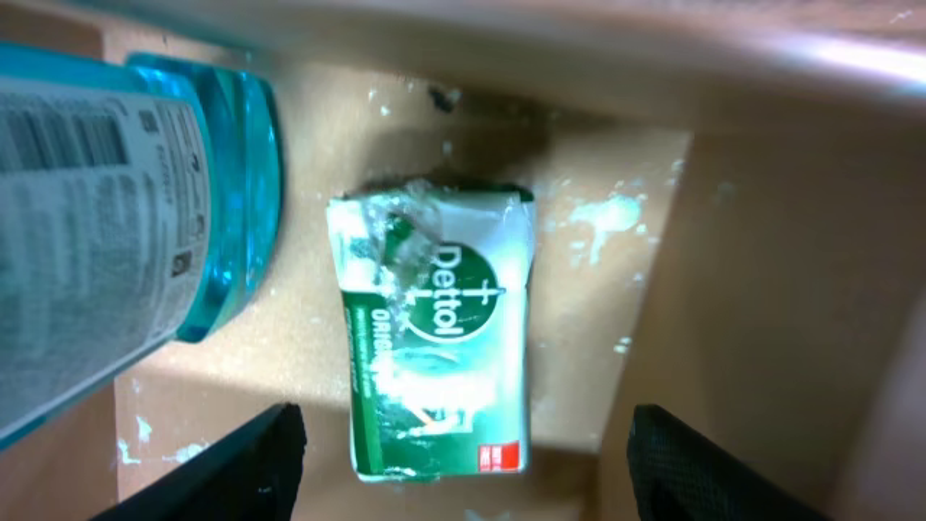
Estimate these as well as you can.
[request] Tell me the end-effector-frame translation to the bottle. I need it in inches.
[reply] It's 2.3 inches to the left, 2.1 inches up and 0.6 inches forward.
